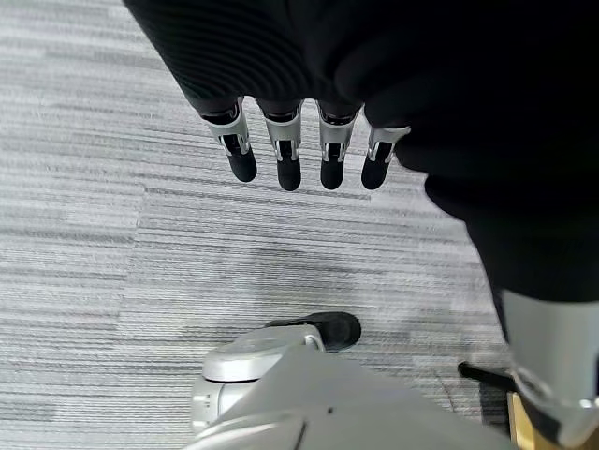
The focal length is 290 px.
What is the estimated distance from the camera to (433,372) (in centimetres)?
54.6

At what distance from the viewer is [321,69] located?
6.0 cm

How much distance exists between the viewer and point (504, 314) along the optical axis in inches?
3.86

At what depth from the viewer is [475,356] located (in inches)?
22.14

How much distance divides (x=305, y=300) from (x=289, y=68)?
0.503m

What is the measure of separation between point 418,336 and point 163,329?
0.468m

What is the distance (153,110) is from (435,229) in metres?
0.622

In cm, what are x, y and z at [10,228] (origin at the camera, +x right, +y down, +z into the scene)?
(-51.8, -2.3, 51.0)

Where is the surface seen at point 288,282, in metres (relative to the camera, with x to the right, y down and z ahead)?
(-0.033, 0.077, 0.549)

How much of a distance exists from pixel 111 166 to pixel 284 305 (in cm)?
42.2

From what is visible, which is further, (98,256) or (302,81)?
(98,256)

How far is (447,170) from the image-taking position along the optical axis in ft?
0.225

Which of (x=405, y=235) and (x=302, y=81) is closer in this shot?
(x=302, y=81)

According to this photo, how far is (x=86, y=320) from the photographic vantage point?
0.506 m

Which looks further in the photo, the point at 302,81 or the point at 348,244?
the point at 348,244

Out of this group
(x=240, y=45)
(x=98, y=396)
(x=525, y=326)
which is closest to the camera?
(x=240, y=45)

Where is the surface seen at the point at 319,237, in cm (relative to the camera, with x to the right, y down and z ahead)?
(2.7, -0.8, 57.6)

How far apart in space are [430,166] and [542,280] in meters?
0.045

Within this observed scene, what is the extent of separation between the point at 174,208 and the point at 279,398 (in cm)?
53.7

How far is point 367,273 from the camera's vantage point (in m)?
0.572

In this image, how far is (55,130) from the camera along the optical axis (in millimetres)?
561

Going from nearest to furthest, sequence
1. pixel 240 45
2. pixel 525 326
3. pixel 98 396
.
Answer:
pixel 240 45, pixel 525 326, pixel 98 396

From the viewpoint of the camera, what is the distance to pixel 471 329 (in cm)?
57.4
